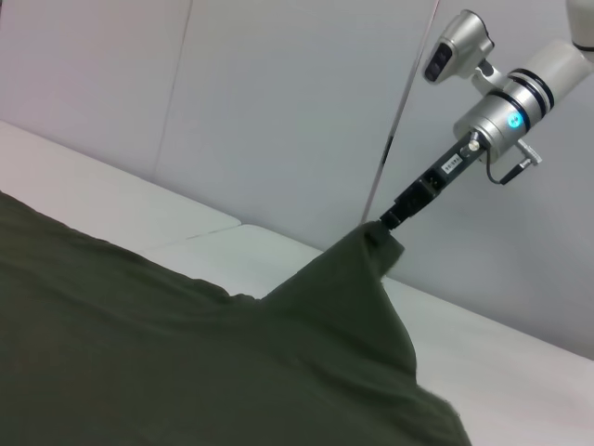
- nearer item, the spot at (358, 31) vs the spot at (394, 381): The spot at (394, 381).
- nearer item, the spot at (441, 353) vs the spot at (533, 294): The spot at (441, 353).
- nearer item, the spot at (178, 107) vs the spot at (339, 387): The spot at (339, 387).
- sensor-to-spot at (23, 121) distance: 40.8in.
